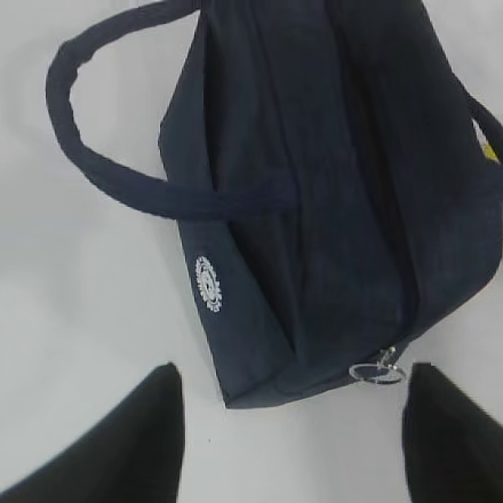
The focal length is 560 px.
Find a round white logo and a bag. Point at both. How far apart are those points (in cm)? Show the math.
Round white logo: pixel (209, 288), depth ≈ 32.6 cm
Bag: pixel (334, 193), depth ≈ 22.9 cm
Difference in the image plane ≈ 7.8 cm
Depth difference = 32.6 - 22.9 = 9.7 cm
Straight-line distance = √(difference in the image plane² + depth difference²) = √(7.8² + 9.7²) = 12.4 cm
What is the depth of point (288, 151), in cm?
22.3
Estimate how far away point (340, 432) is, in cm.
37.4
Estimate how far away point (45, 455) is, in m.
0.329
